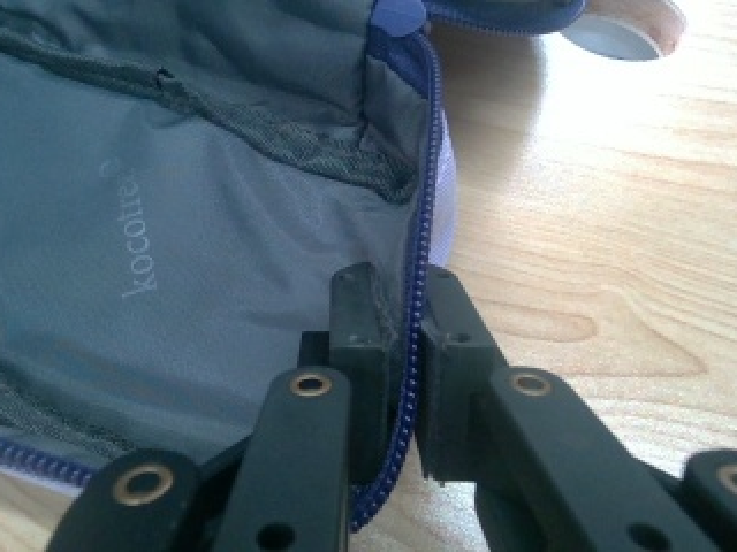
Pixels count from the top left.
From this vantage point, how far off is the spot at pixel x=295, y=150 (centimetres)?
13.5 centimetres
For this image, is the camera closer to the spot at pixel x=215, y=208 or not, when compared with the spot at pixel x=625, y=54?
yep
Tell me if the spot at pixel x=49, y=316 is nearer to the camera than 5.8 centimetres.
nope
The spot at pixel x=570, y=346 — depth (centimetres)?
12.4 centimetres
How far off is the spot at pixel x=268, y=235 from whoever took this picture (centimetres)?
11.8 centimetres
